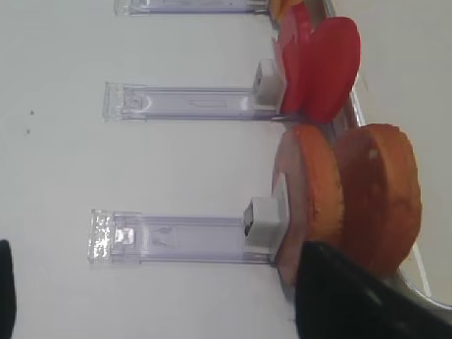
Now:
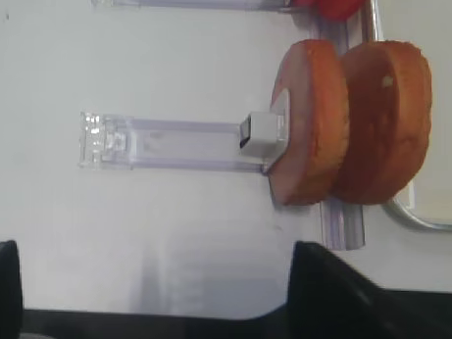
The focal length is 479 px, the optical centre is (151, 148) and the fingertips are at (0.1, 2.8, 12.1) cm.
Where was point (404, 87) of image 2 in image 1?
[388, 156]
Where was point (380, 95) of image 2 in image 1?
[369, 168]
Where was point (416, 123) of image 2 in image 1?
[405, 187]
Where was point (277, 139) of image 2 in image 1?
[279, 221]
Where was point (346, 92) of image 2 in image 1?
[335, 162]
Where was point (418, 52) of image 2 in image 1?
[396, 129]
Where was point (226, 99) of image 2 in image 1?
[228, 195]
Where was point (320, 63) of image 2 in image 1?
[307, 138]
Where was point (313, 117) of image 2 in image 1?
[307, 184]
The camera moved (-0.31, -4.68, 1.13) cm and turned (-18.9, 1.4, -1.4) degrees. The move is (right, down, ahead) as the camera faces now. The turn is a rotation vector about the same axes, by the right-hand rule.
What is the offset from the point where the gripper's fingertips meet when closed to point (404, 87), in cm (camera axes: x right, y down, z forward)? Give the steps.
Match in image 1: (388, 156)
Lens distortion: small
With the camera's turn undone = (388, 156) rotated by (18.9, -1.4, 1.4) degrees = (386, 0)
Disparity in y = 0 - 87 = -87 px
Pixels from centre = 0 - 148 = -148 px
Depth = (focal length × move down - pixels from centre × move ahead) / disparity = (479 × (-4.68) - (-148) × 1.13) / (-87) = (-2241.72 - (-167.24)) / (-87) = -2074.48 / (-87) = 23.8 cm
Right of the camera = (x - centre x) × depth / focal length = (404 - 151) × 23.8 / 479 = 12.6 cm
Down from the camera = (y - centre y) × depth / focal length = (87 - 148) × 23.8 / 479 = -3.0 cm
Offset = (right, down, depth) - fingertips = (12.6, -3.0, 23.8) - (0.1, 2.8, 12.1) = (12.5, -5.8, 11.7) cm
If I closed now, would that point be between the fingertips? no
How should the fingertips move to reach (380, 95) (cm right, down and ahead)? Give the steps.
Match in image 1: (369, 168)
Lens distortion: small
With the camera's turn undone = (369, 168) rotated by (18.9, -1.4, 1.4) degrees = (365, 12)
Disparity in y = 12 - 95 = -83 px
Pixels from centre = 12 - 148 = -136 px
Depth = (focal length × move down - pixels from centre × move ahead) / disparity = (479 × (-4.68) - (-136) × 1.13) / (-83) = (-2241.72 - (-153.68)) / (-83) = -2088.04 / (-83) = 25.2 cm
Right of the camera = (x - centre x) × depth / focal length = (380 - 151) × 25.2 / 479 = 12.0 cm
Down from the camera = (y - centre y) × depth / focal length = (95 - 148) × 25.2 / 479 = -2.8 cm
Offset = (right, down, depth) - fingertips = (12.0, -2.8, 25.2) - (0.1, 2.8, 12.1) = (11.9, -5.6, 13.1) cm
If I closed now, would that point be between the fingertips? no
